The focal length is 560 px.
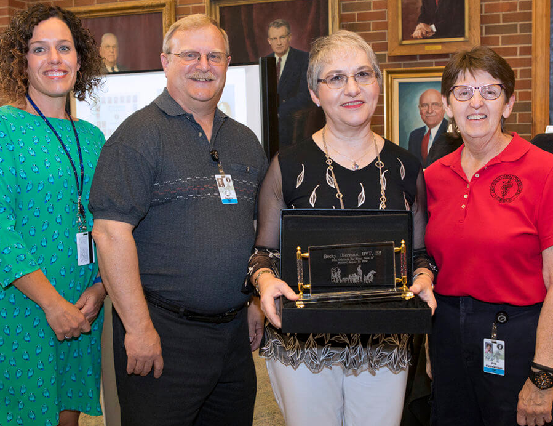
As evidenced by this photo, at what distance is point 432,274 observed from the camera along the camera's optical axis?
68.1 inches

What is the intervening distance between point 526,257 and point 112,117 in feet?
9.78

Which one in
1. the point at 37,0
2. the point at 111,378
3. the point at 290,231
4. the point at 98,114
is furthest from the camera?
the point at 37,0

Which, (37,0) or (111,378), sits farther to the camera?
(37,0)

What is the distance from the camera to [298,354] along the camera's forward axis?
5.38 ft

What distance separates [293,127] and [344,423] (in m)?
3.45

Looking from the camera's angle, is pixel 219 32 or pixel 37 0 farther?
pixel 37 0

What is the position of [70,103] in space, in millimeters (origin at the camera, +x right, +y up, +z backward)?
(-1432, 759, -3930)

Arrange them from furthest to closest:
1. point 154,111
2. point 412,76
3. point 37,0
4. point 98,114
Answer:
point 37,0 > point 412,76 > point 98,114 > point 154,111

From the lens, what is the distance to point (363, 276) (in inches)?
60.2

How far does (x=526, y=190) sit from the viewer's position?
1673mm

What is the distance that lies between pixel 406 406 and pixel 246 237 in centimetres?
98

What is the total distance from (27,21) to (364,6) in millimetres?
3435

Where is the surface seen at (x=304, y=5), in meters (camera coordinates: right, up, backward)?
(0.24, 1.76, -4.82)

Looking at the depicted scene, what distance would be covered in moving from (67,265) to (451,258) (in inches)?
49.2

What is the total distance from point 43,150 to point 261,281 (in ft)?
2.77

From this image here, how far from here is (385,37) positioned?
15.6 feet

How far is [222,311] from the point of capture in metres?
1.86

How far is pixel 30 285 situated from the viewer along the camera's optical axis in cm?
173

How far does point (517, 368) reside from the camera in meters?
1.69

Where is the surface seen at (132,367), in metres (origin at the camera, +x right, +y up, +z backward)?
(-0.45, -0.49, -1.78)

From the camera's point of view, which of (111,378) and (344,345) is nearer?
(344,345)

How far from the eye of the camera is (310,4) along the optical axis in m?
4.81
